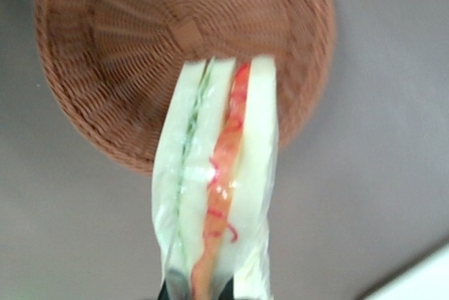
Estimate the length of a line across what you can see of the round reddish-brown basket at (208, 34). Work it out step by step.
True size ≈ 29.0 cm
Opposite edges: (37, 34), (334, 34)
Size in pixels = 334 - 37 = 297 px
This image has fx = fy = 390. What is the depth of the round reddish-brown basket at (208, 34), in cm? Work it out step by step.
Distance = focal length · true size / size in pixels = 390 · 29.0 / 297 = 38.1 cm
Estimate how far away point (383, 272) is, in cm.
46.5
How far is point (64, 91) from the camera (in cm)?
40.4
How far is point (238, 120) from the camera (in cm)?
16.9
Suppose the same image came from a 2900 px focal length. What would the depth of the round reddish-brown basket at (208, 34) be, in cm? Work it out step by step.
Distance = focal length · true size / size in pixels = 2900 · 29.0 / 297 = 283.2 cm
